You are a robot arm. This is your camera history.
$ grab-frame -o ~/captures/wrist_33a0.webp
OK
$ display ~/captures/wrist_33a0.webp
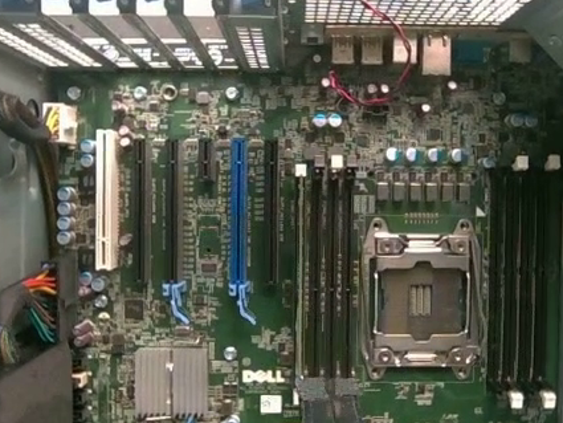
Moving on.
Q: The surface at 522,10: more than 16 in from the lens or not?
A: No.
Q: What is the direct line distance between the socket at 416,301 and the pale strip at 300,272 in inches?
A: 3.1 in.
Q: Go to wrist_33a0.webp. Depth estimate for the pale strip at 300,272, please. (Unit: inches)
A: 13.3 in.
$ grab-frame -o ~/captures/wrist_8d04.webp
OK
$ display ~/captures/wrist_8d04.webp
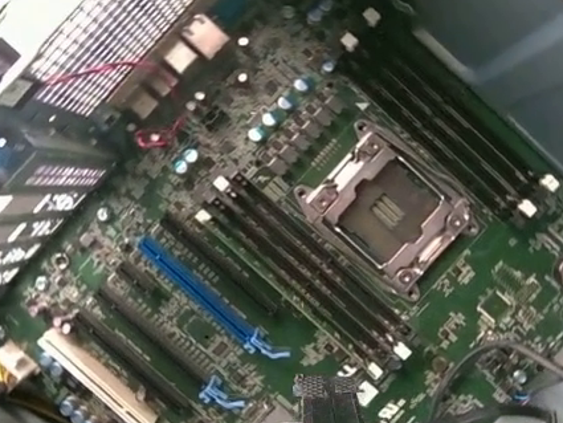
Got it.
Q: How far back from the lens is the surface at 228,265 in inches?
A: 13.1 in.
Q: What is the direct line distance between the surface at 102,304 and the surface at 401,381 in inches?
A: 7.8 in.
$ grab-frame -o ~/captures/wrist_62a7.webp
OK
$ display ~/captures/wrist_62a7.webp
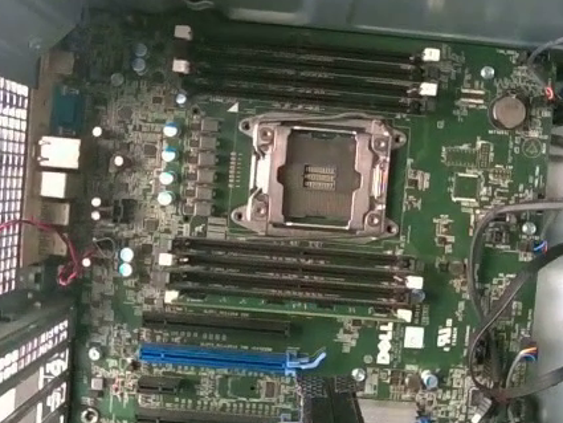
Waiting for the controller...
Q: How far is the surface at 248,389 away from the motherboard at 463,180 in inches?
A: 7.5 in.
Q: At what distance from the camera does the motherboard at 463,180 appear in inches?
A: 12.9 in.
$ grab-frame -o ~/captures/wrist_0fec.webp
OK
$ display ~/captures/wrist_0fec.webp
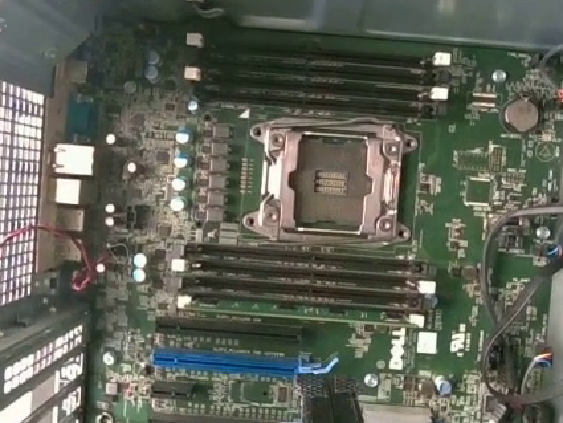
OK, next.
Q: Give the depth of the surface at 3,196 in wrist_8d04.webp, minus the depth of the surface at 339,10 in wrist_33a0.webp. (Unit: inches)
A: -1.6 in.
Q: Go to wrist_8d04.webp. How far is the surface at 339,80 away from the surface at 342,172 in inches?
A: 2.3 in.
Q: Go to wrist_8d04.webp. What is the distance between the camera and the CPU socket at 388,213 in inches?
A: 13.0 in.
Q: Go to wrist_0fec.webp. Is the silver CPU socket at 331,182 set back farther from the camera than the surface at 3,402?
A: Yes.
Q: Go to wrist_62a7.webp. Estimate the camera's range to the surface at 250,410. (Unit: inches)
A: 13.3 in.
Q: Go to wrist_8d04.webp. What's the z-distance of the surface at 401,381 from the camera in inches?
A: 13.2 in.
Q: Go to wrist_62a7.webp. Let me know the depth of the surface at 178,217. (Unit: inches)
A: 13.1 in.
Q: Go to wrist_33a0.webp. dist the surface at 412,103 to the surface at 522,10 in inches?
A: 3.4 in.
